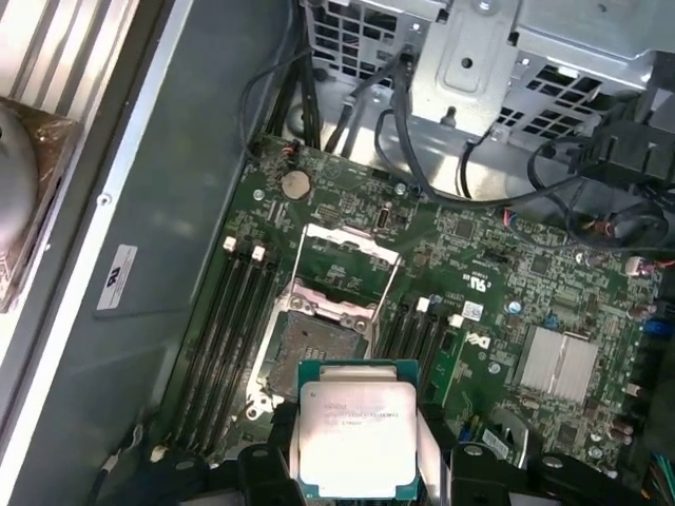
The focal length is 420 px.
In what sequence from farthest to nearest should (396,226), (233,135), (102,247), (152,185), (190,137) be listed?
(396,226) → (233,135) → (190,137) → (152,185) → (102,247)

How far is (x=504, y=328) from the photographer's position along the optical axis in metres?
0.290

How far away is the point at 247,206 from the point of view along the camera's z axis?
0.298 m

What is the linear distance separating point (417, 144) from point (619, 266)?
16.7cm

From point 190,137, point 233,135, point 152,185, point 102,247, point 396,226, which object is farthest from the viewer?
point 396,226

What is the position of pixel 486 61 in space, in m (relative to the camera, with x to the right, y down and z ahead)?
(0.080, -0.103, 0.218)

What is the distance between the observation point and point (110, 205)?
14.9 cm

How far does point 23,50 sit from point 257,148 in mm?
218

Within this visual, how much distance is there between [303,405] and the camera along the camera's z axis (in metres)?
0.153

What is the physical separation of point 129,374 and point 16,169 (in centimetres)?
18.2

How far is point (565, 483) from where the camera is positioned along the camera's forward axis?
3.82 inches

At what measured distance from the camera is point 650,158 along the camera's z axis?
8.72 inches

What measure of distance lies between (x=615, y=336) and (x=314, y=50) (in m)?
0.289

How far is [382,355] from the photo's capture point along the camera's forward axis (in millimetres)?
287

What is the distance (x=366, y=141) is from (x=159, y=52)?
186mm

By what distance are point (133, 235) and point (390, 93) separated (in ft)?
0.699

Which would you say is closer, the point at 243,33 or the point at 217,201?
the point at 243,33

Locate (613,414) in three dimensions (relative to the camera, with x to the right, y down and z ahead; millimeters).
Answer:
(191, 108, 284)

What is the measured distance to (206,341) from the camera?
29.0 centimetres

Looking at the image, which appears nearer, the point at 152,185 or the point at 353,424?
the point at 353,424

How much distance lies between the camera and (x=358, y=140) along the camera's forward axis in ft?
1.034

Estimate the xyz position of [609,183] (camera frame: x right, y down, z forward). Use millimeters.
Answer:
(164, -44, 249)
